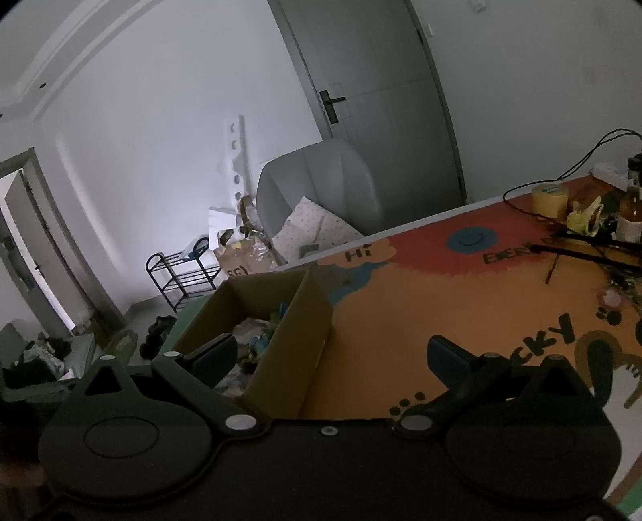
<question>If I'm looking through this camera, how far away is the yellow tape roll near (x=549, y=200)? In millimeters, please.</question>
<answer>Somewhere near 423 mm.</answer>
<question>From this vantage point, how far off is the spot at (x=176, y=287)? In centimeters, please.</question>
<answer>About 238.5 cm from the camera.</answer>
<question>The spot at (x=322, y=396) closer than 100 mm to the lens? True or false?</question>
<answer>false</answer>
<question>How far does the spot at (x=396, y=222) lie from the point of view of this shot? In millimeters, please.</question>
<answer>Roughly 2145 mm from the viewpoint.</answer>
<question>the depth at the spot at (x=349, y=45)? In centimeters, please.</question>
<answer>Somewhere near 152.4 cm.</answer>
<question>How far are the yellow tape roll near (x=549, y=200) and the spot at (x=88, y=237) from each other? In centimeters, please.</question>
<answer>Straight line: 312.8 cm.</answer>
